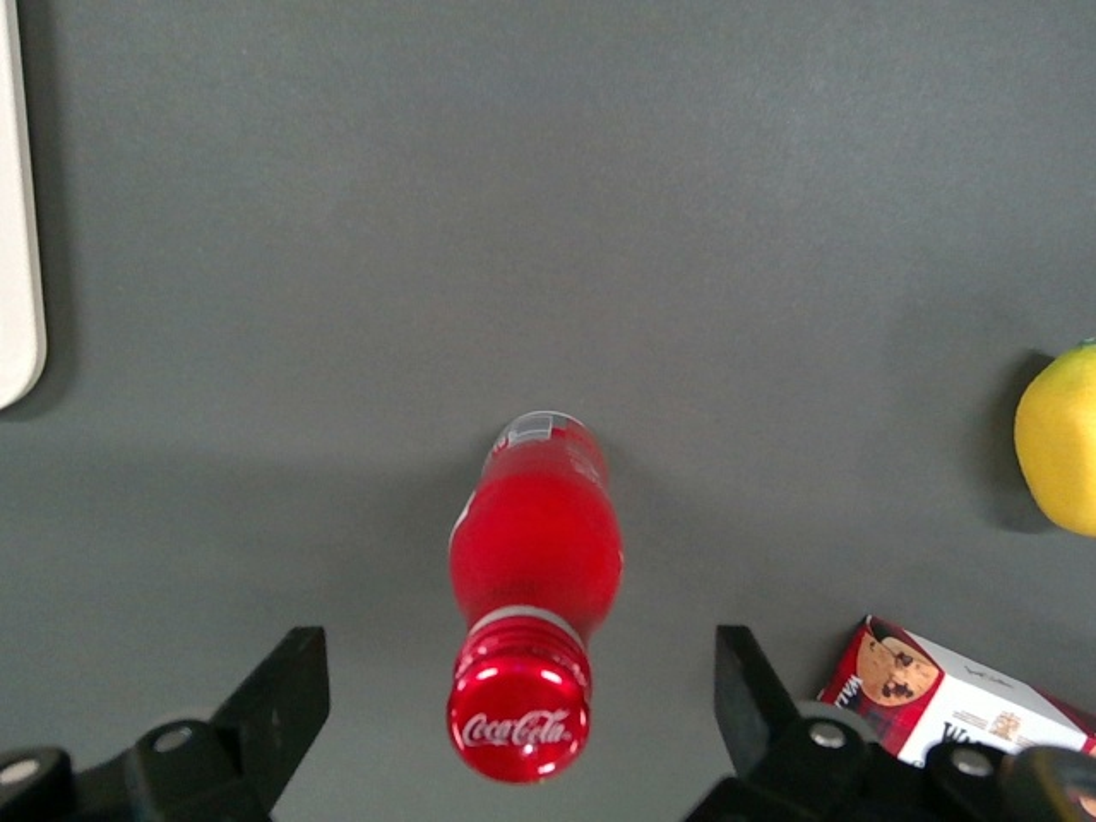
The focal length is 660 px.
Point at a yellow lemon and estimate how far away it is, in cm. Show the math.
Location: (1059, 437)
Opposite edges: (1054, 358), (1054, 523)
Size in the image = 523 - 358 = 165 px
Actual size ~ 7.2 cm
Depth = focal length * actual size / size in the image = 660 * 7.2 / 165 = 28.8 cm
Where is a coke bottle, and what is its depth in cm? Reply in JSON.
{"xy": [531, 581], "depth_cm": 16.9}
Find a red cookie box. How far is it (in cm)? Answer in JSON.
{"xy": [946, 694], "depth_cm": 28.7}
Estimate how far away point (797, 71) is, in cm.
27.6
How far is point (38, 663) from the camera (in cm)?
31.8
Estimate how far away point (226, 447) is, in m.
0.30
